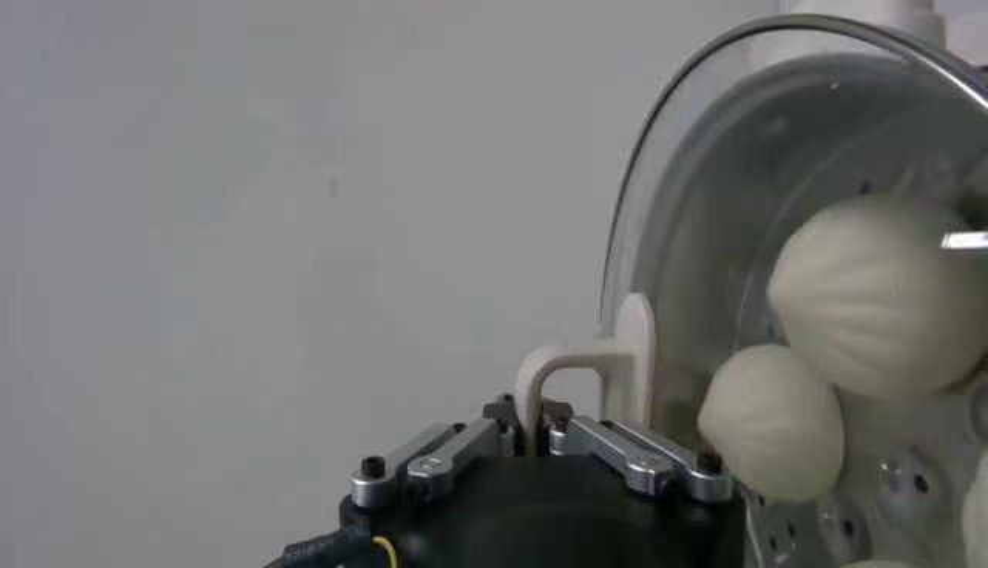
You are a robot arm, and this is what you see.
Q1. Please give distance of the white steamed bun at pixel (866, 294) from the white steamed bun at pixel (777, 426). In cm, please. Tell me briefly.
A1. Straight line: 9.3 cm.

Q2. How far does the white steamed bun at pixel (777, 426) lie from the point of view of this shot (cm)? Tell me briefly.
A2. 23.7 cm, roughly.

